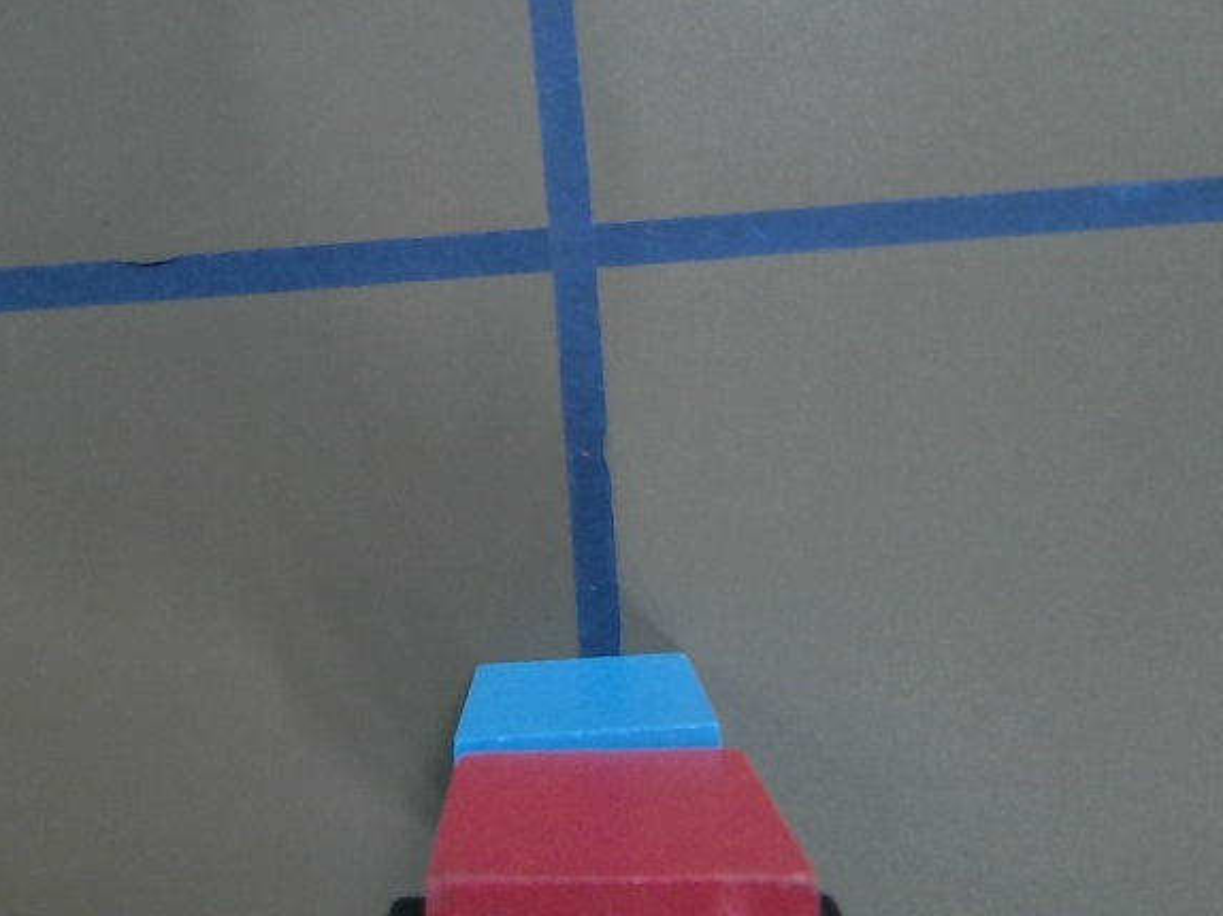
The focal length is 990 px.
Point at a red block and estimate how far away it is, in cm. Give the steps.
Position in the image: (661, 831)
Endpoints: (439, 832), (791, 832)
Apparent size = 791 - 439 = 352 px
Actual size ≈ 4.9 cm
Distance = focal length × actual size / apparent size = 990 × 4.9 / 352 = 13.8 cm
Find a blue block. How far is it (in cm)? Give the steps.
Position in the image: (648, 701)
Endpoints: (463, 711), (708, 699)
Apparent size = √((708 - 463)² + (711 - 699)²) = 245 px
Actual size ≈ 4.7 cm
Distance = focal length × actual size / apparent size = 990 × 4.7 / 245 = 19.0 cm
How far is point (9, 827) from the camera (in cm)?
22.8
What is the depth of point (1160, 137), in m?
0.220
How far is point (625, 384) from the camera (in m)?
0.223
